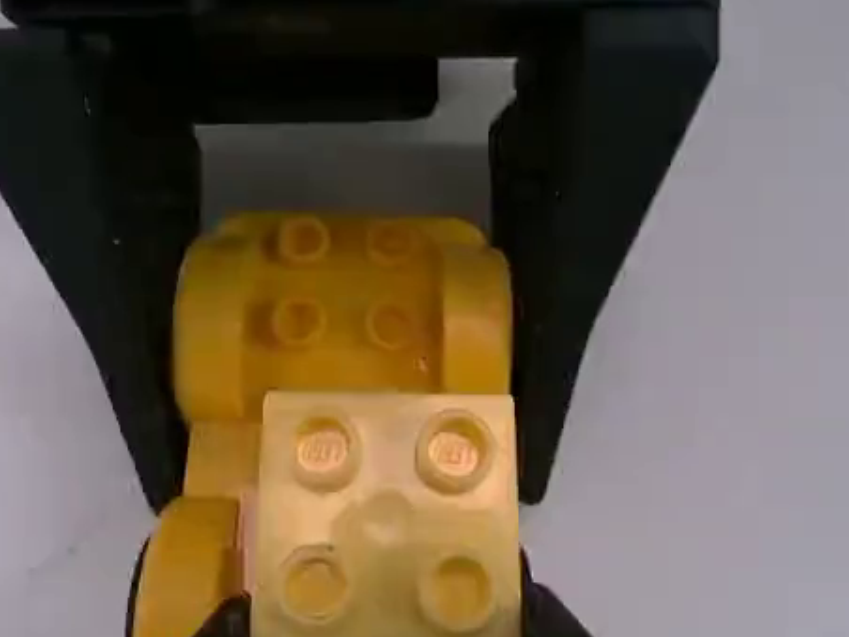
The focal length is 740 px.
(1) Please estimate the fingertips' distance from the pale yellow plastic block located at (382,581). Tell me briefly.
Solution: Measured from the fingertips, the pale yellow plastic block located at (382,581) is 0.5 in away.
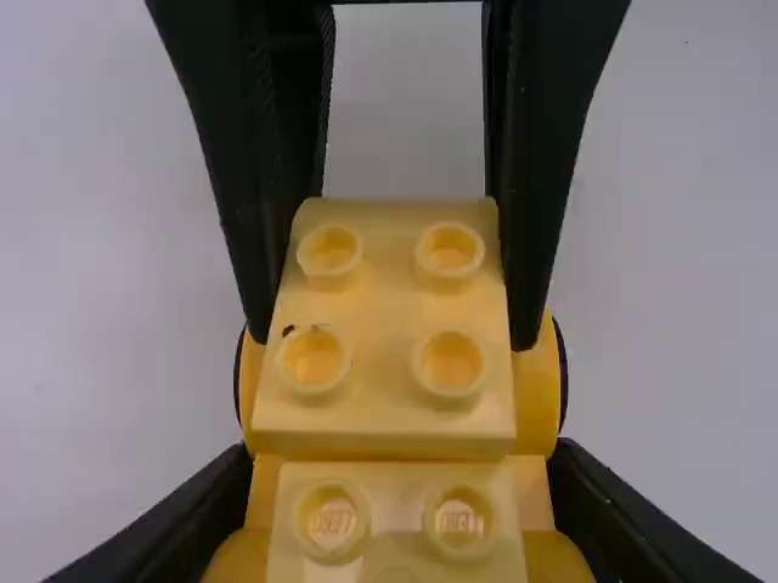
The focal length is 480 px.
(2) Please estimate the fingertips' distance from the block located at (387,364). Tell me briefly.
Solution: Measured from the fingertips, the block located at (387,364) is 1.7 in away.
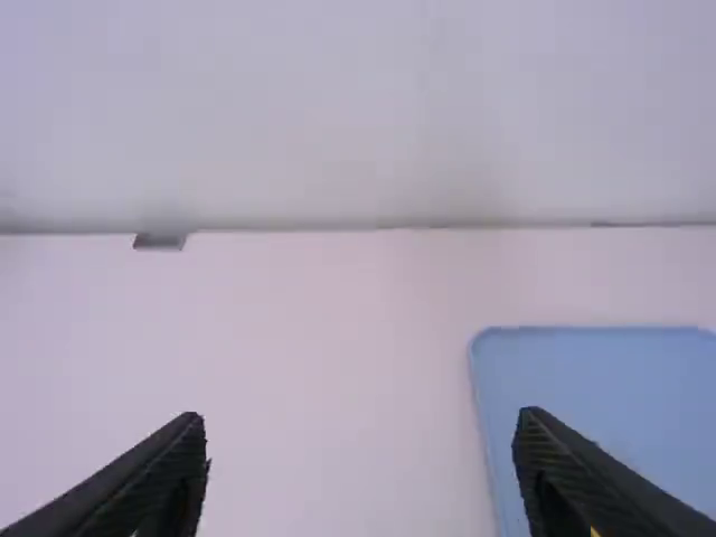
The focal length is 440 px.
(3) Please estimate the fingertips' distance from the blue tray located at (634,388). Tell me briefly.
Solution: Measured from the fingertips, the blue tray located at (634,388) is 16.7 in away.
